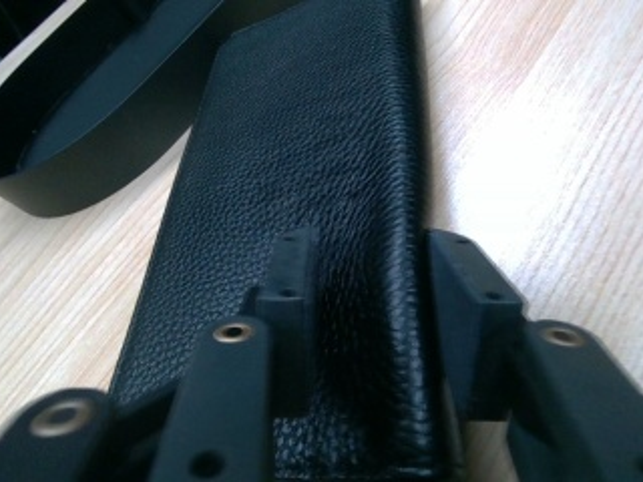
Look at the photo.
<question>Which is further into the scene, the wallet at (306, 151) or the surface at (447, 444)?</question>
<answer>The wallet at (306, 151)</answer>
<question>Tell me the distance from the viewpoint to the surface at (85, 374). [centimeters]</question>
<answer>16 centimeters</answer>
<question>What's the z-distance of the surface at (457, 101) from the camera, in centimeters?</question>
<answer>15 centimeters</answer>
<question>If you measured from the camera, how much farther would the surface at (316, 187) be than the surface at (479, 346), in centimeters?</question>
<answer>5 centimeters</answer>
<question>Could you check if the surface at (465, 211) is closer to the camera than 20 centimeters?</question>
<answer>Yes</answer>
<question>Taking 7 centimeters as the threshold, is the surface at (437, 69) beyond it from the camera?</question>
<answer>Yes</answer>
